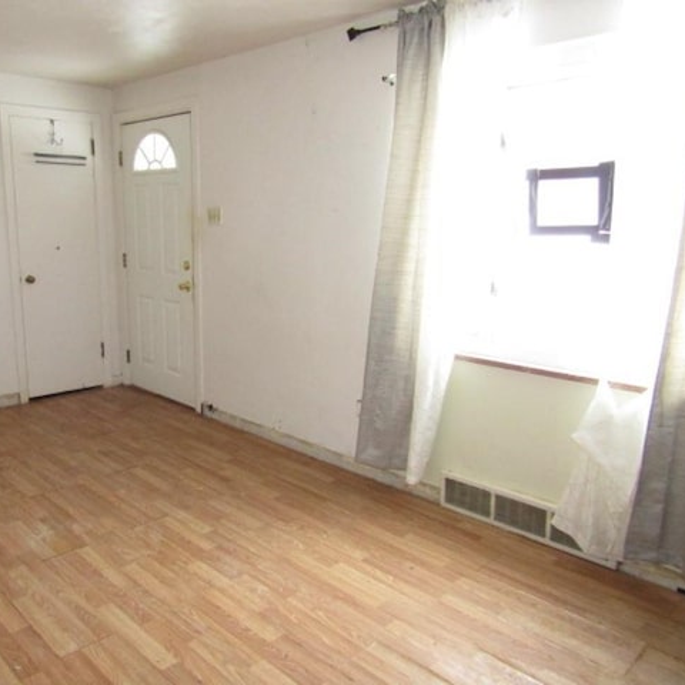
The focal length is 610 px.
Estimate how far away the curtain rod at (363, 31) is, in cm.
307.3
